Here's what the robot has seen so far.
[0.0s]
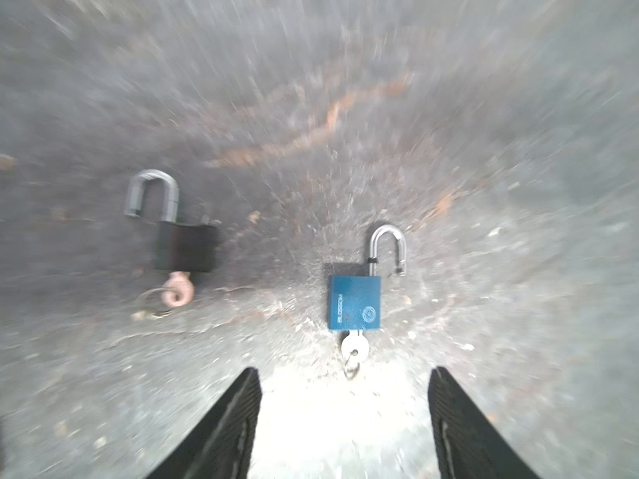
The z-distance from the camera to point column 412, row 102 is 0.220 m.
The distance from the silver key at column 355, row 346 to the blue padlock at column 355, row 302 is 0.035 m.
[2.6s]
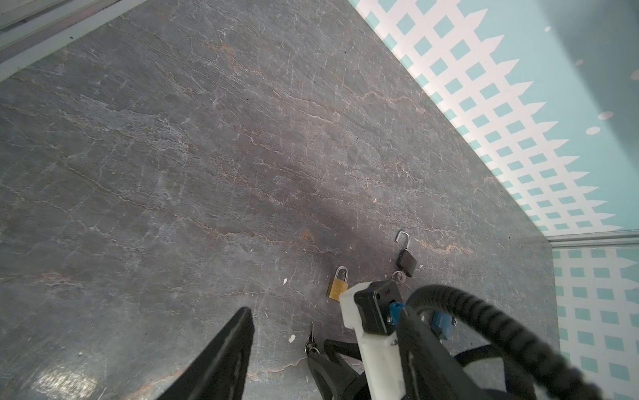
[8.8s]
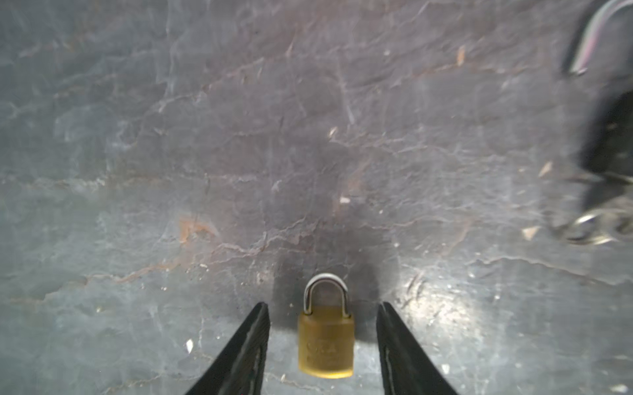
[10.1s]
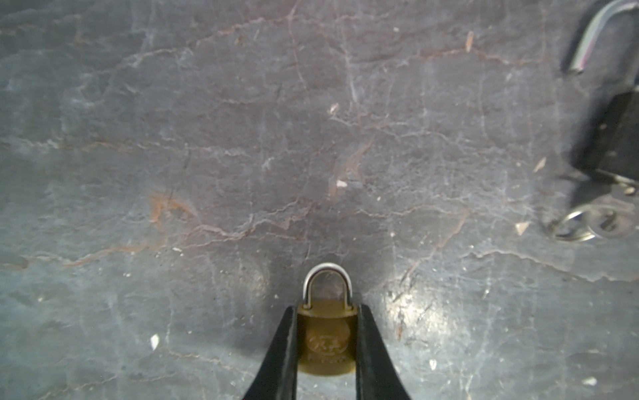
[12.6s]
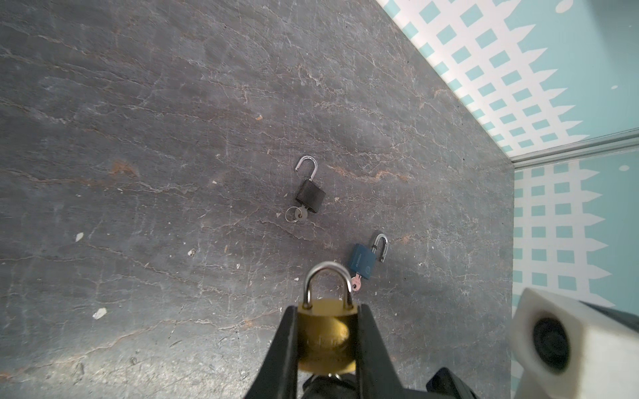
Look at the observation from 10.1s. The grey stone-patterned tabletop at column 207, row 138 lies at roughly 0.091 m from the camera.
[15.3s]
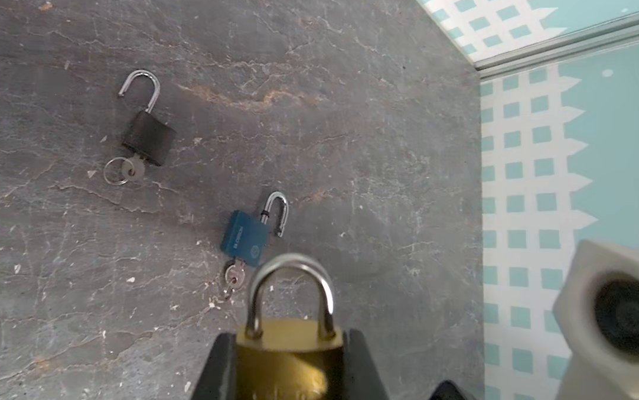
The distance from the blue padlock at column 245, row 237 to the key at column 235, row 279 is 0.035 m.
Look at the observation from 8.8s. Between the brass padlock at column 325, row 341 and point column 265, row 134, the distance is 0.089 m.
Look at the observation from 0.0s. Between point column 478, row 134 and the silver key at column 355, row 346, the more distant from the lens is point column 478, row 134.
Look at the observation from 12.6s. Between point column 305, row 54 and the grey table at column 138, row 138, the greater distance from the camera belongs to point column 305, row 54.
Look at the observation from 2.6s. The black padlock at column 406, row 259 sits 0.369 m from the camera.
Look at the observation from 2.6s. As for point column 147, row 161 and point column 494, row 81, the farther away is point column 494, row 81.
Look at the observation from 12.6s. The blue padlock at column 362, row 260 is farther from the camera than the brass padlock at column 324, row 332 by 0.231 m.
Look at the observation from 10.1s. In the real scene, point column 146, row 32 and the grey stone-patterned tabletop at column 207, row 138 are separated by 0.044 m, point to point.
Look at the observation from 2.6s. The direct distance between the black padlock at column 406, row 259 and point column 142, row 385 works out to 0.346 m.
